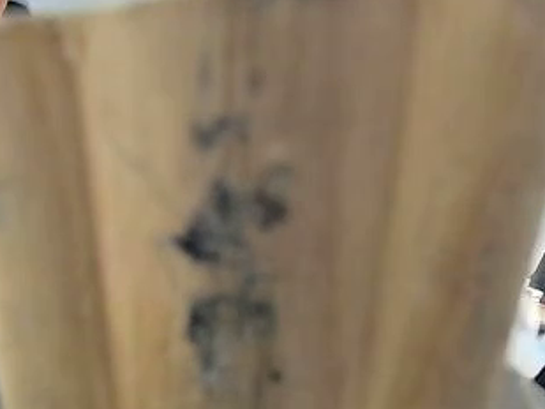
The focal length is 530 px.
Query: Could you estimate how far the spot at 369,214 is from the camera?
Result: 0.051 m
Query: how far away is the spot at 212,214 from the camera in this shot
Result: 0.050 m
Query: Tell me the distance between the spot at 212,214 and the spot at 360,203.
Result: 0.014 m
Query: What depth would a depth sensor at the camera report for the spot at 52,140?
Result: 0.049 m
